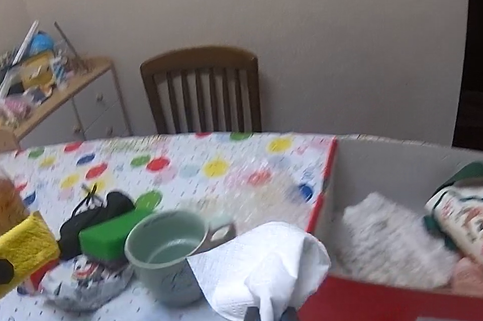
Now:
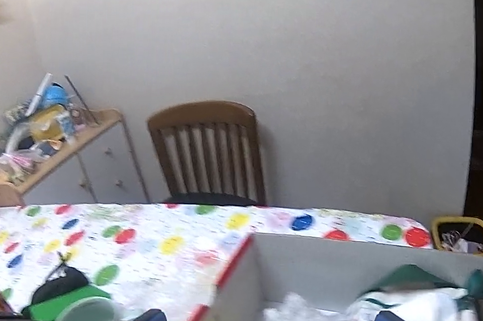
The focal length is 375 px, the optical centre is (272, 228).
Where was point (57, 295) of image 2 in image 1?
[103, 220]
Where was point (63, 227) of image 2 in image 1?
[77, 164]
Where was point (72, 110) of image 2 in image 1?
[62, 57]
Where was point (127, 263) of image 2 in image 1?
[169, 188]
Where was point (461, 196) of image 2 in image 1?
[448, 144]
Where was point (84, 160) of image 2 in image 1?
[78, 106]
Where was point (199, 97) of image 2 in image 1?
[196, 42]
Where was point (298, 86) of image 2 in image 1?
[298, 33]
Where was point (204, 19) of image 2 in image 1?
out of view
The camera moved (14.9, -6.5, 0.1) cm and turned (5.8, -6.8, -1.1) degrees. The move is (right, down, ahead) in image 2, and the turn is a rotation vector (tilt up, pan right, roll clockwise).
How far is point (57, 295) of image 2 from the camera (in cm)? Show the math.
In image 1: (103, 220)
Lens distortion: too large to triangulate
Depth by eye ~ 47.9 cm
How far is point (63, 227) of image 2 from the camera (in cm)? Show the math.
In image 1: (77, 164)
Lens distortion: too large to triangulate
Depth by eye ~ 72.2 cm
